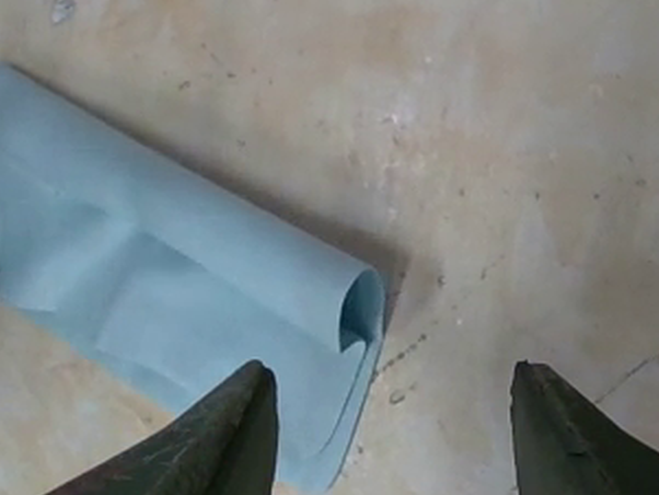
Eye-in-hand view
- Which is farther out, pixel (322,31) or pixel (638,193)?
= pixel (322,31)
- Which is farther out, pixel (248,3) or pixel (5,353)?
= pixel (5,353)
- please estimate depth for pixel (47,14)
In millimetres, please. A rough figure will do. Just the number.
= 239
- Give the depth of pixel (64,108) relative to the camera. In millimetres, please. A rough figure will do. Just the number.
= 231
- Pixel (112,399) is how far from the camera (millimetres)? A rough figure will do. Just the number.
= 235
- Report the point-to-point distance between pixel (47,14) and pixel (638,193). In millimetres, please. A rough figure will do. Just the number.
= 166
